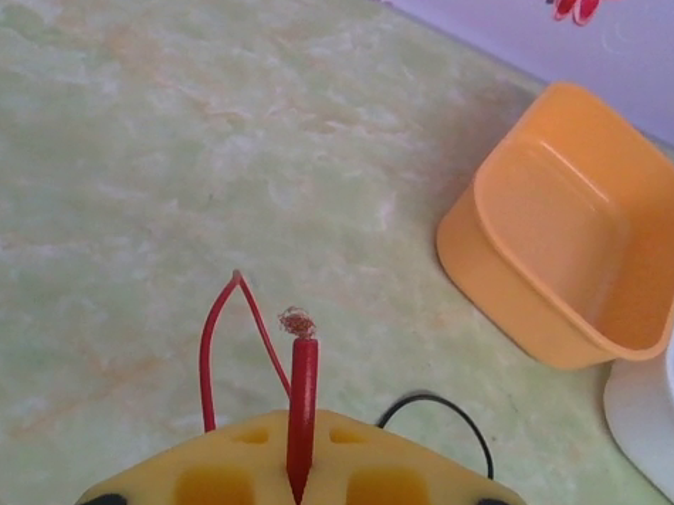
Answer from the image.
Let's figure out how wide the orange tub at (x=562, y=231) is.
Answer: It's about 16.4cm across.
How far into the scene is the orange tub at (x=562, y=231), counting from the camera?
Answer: Maybe 47.4cm.
